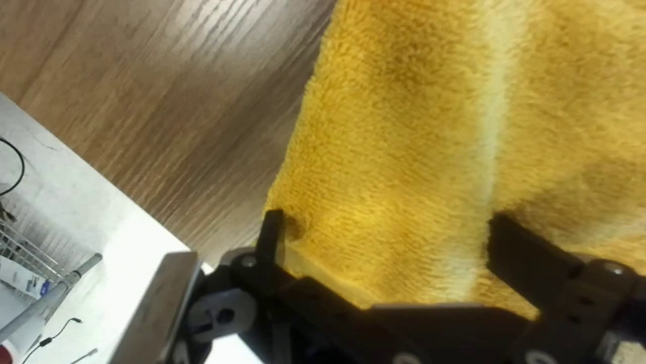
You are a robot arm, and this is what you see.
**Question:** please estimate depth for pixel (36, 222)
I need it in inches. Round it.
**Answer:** Around 43 in.

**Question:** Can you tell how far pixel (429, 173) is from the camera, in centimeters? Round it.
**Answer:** Roughly 14 cm from the viewpoint.

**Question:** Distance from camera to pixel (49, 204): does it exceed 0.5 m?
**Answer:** Yes.

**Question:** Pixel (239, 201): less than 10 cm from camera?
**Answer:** No.

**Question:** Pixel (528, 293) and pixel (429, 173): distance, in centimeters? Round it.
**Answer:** Just about 5 cm.

